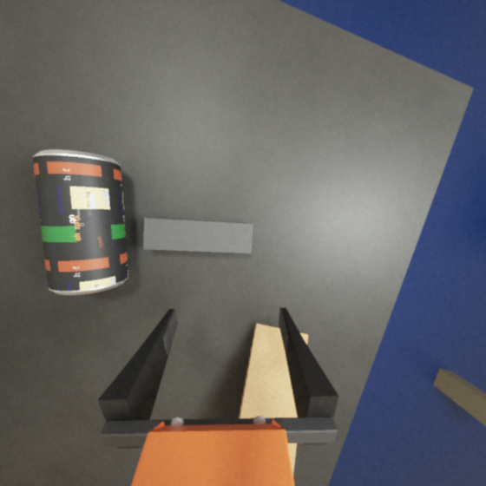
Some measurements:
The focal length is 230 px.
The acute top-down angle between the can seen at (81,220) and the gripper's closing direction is 90°.
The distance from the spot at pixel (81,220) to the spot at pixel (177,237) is 0.08 m.
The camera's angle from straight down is 10°.
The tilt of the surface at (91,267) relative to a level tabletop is 30°.
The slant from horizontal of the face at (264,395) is 24°.
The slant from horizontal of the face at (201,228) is 0°.
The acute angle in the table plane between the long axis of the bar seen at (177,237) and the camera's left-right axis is 3°.
